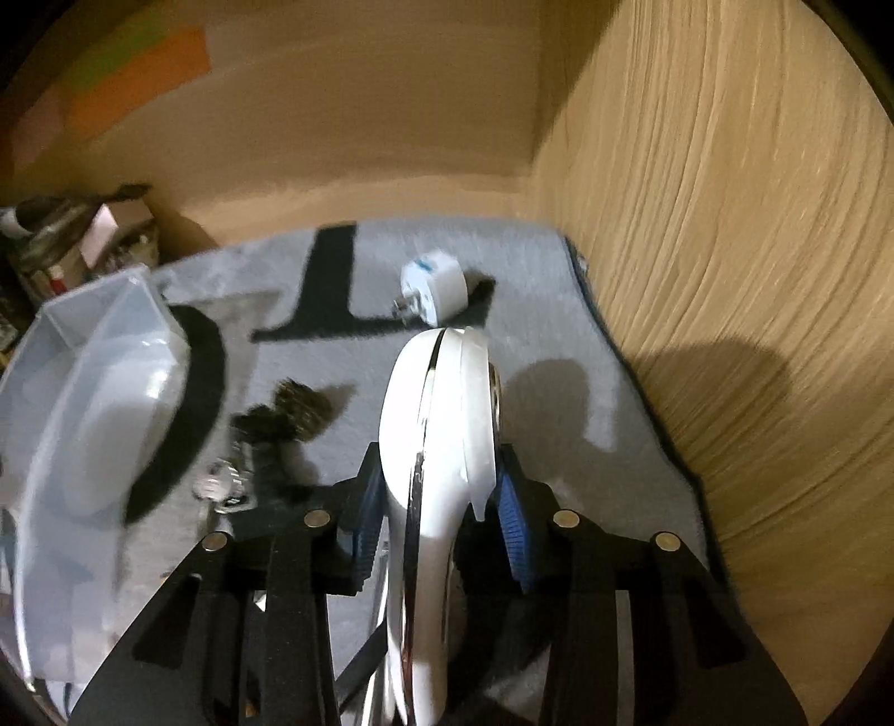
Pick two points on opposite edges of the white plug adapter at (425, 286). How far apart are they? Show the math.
Real size ~ 4.5 cm
Endpoints: (400, 282), (469, 294)
Apparent size = sqrt((469 - 400)**2 + (294 - 282)**2) = 70 px
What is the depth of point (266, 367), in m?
0.200
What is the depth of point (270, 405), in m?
0.182
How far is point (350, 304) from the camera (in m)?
0.235
